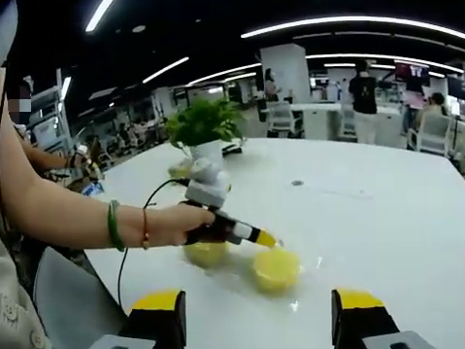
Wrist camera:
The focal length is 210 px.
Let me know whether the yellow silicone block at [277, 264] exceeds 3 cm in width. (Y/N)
Y
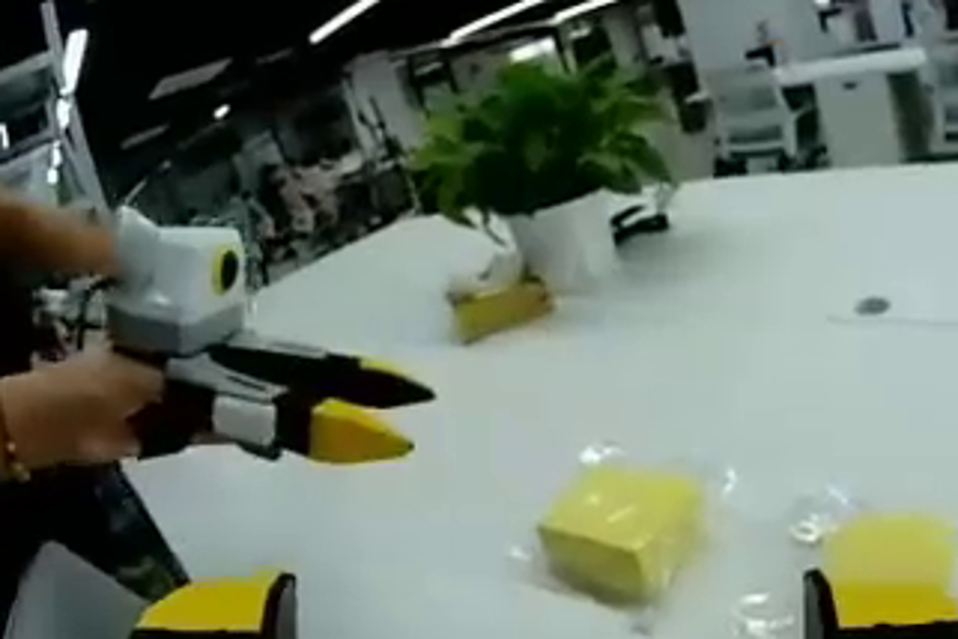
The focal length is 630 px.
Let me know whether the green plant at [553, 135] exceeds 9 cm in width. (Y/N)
Y
